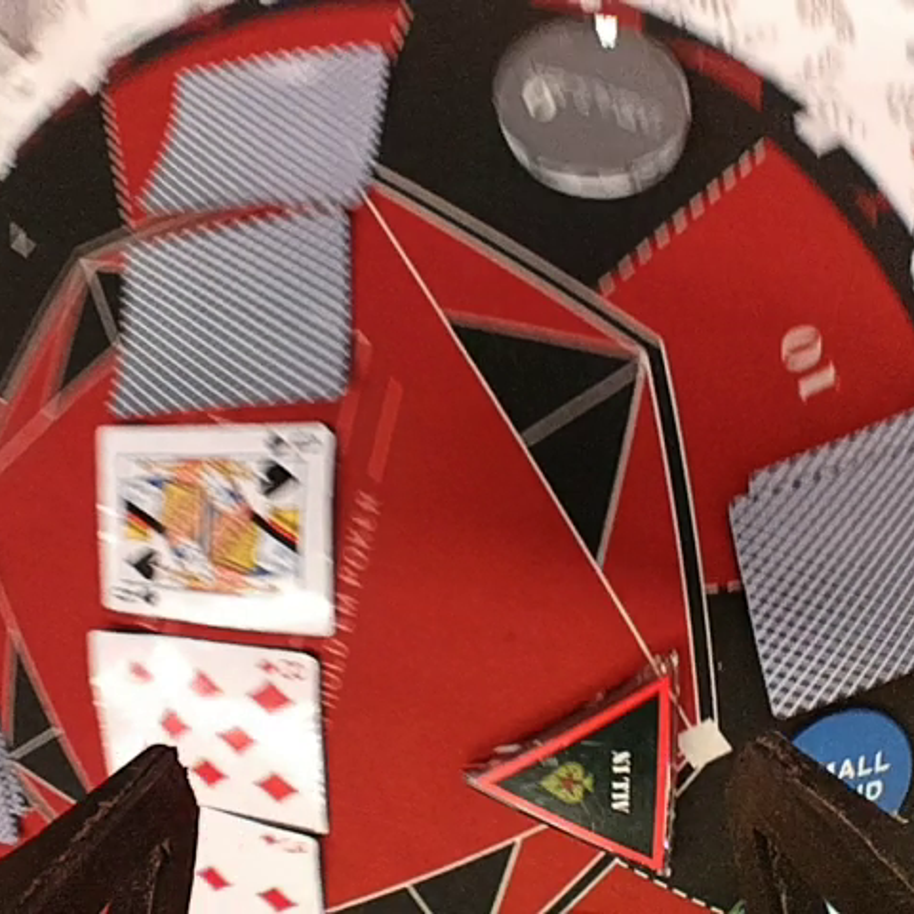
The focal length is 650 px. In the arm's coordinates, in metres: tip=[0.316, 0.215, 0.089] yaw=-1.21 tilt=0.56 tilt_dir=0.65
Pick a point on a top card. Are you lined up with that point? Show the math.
Top card: at (216, 513)
Going straight down, the gripper lands at: (513, 666)
Gap right in the picture ≈ -0.091 m
Gap up in the picture ≈ 0.045 m
Picture right, in the arm's axes = (cos(yaw), sin(yaw)) = (cos(-1.21), sin(-1.21)) = (0.353, -0.936)
Picture up, in the arm's axes = (-sin(yaw), cos(yaw)) = (0.936, 0.353)
Move = gap right * picture right + gap up * picture up = -0.091 * (0.353, -0.936) + 0.045 * (0.936, 0.353) = (0.010, 0.101) m
Goal = tip + move = (0.316, 0.215) + (0.010, 0.101) = (0.326, 0.316) m
Distance to move = sqrt(0.010^2 + 0.101^2) = 0.101 m
Lined up (within 0.02 m)? 0.101 >= 0.02, so no
